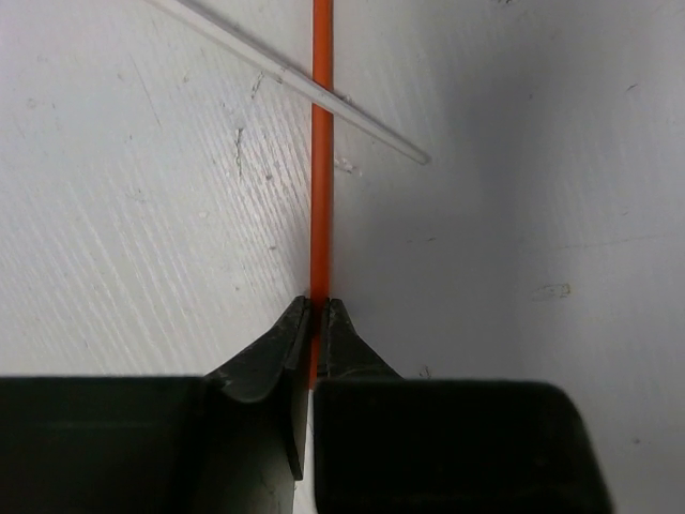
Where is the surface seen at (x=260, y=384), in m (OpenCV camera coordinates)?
(-0.013, 0.022, 0.074)

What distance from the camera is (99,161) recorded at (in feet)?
0.453

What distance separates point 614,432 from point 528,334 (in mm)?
51

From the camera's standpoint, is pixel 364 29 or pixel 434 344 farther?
pixel 434 344

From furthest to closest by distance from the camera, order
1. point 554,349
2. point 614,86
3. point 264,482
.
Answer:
point 554,349
point 614,86
point 264,482

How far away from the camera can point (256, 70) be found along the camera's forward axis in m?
0.126

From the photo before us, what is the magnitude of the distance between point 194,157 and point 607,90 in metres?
0.125

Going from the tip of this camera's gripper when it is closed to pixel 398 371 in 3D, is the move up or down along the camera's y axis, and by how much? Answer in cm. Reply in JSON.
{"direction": "down", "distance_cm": 2.2}

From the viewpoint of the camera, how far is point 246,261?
0.469ft

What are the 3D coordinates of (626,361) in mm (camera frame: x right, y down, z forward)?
(99, 34, 141)

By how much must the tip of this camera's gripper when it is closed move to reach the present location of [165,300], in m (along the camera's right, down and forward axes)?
(-0.055, -0.003, 0.001)

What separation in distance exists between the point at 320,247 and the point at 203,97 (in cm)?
5.9

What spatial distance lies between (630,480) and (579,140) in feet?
0.413

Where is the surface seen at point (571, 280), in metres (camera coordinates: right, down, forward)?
(0.077, 0.006, 0.135)

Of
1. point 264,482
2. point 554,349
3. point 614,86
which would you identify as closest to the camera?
point 264,482

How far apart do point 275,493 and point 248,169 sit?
0.094m

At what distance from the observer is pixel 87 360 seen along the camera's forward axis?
0.160 m

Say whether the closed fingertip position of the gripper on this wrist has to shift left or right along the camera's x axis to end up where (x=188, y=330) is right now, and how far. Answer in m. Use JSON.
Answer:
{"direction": "left", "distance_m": 0.048}

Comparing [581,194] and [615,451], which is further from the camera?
[615,451]

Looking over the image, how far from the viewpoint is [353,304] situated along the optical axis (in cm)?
14.4

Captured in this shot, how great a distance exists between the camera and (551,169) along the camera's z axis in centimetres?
12.6

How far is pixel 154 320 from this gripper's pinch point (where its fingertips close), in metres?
0.061

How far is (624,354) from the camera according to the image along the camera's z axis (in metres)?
0.140

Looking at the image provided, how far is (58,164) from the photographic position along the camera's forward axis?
140 mm

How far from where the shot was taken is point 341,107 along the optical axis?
126 mm

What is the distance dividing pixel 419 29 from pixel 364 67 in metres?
0.018
